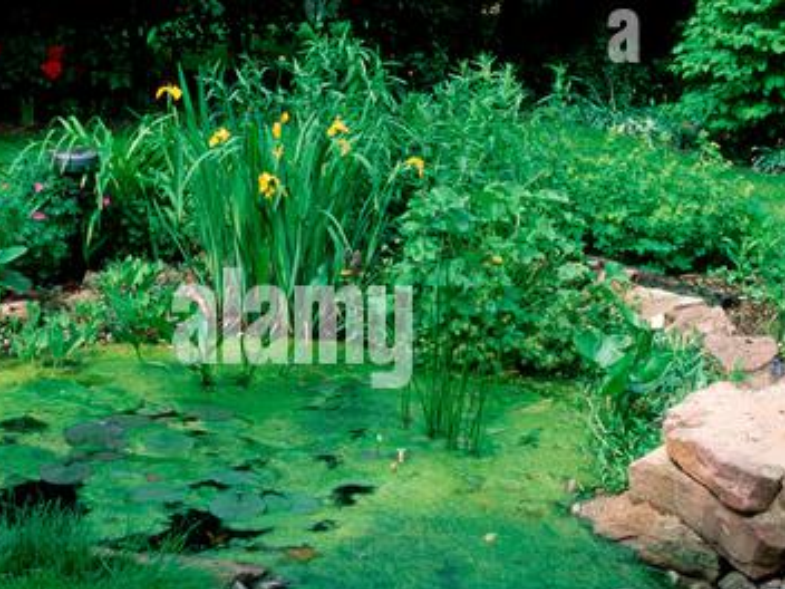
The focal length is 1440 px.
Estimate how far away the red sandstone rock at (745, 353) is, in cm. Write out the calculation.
Edges: (704, 348), (778, 352)
Actual size ≈ 28.5 cm
Apparent size = √((778 − 704)² + (352 − 348)²) = 74 px
Depth = focal length × actual size / apparent size = 1440 × 28.5 / 74 = 554.6 cm
